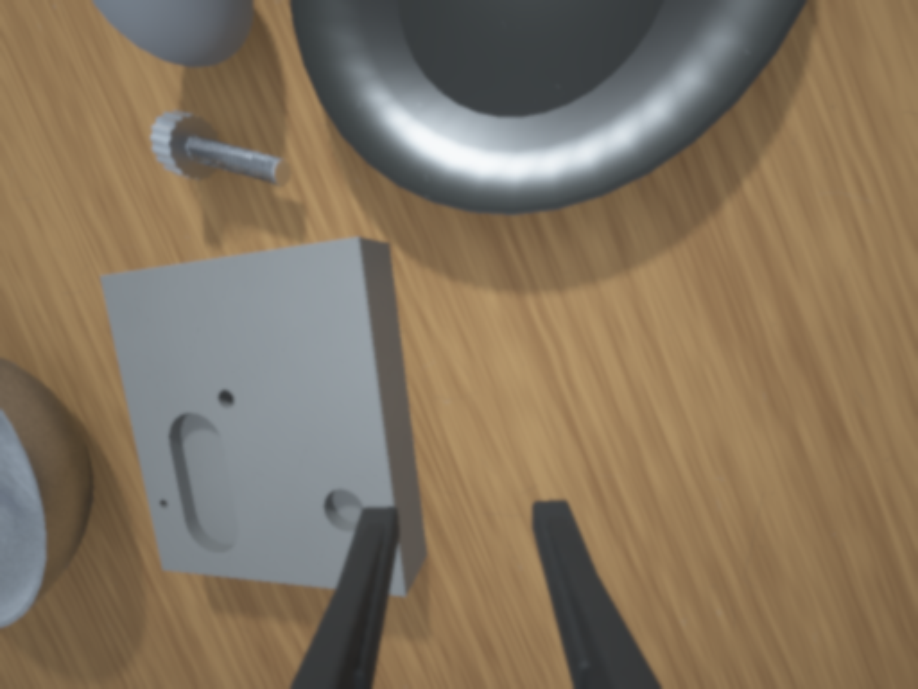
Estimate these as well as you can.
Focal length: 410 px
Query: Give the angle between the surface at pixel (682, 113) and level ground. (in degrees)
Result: 25 deg
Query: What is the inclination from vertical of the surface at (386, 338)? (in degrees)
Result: 0 deg
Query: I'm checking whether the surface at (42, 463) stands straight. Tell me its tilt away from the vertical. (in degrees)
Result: 13 deg
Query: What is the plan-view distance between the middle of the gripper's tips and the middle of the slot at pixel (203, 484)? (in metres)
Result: 0.157 meters
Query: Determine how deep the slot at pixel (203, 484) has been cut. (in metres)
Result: 0.007 meters
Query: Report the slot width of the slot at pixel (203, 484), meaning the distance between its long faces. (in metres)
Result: 0.034 meters
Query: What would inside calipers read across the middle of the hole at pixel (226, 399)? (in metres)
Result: 0.009 meters
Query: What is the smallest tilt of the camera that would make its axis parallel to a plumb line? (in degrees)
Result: 17 deg
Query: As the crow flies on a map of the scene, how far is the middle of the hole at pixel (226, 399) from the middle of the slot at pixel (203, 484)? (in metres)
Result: 0.049 meters
